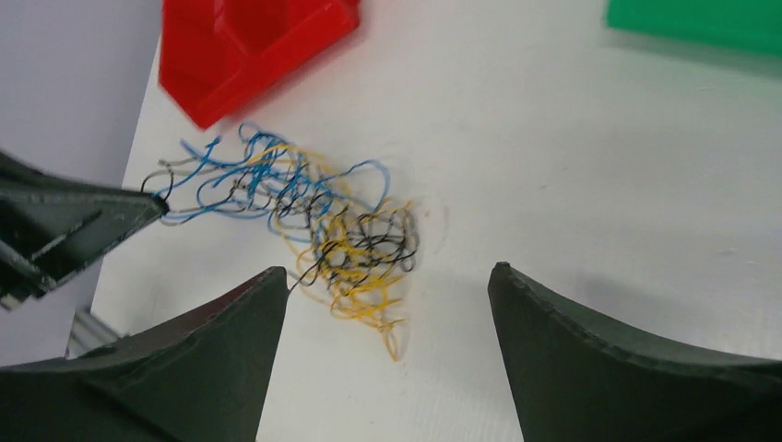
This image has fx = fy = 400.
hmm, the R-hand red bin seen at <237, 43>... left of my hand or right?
Left for the R-hand red bin seen at <237, 43>.
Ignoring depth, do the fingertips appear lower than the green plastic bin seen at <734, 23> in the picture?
Yep.
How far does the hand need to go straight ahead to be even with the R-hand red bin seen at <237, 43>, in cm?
29.7 cm.
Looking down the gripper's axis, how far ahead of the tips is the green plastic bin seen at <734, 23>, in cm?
Roughly 10.6 cm.
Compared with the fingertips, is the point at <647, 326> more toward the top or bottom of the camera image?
The point at <647, 326> is closer to the bottom edge than the fingertips.
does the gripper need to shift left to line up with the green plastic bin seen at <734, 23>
nope
